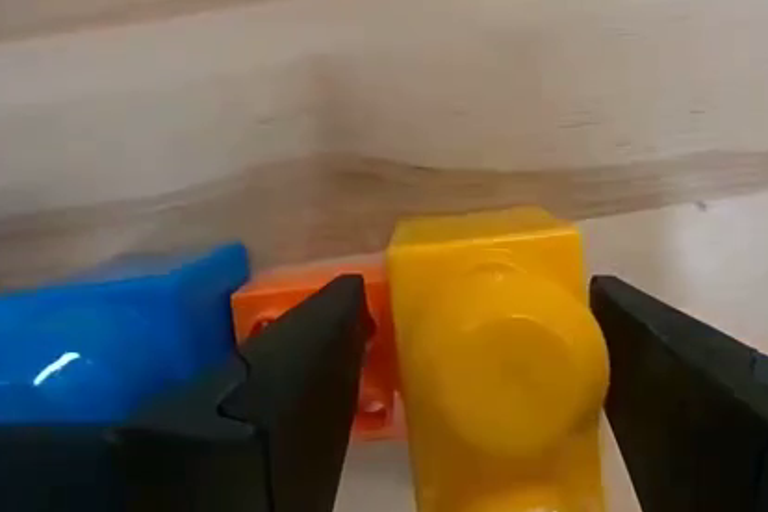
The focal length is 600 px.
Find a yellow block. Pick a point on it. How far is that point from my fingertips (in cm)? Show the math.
Where the fingertips would meet: pixel (482, 307), depth ≈ 11.0 cm
Yellow block: pixel (496, 349), depth ≈ 7.6 cm
Forward = object depth − fingertip depth = 7.6 − 11.0 = -3.4 cm
Right of the fingertips ≈ -0.1 cm
Down from the fingertips ≈ 0.0 cm
Straight-line distance = √(forward² + right² + down²) = √((-3.4)² + (-0.1)² + 0.0²) = 3.4 cm
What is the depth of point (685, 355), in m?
0.074
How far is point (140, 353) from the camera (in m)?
0.095
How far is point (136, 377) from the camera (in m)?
0.093
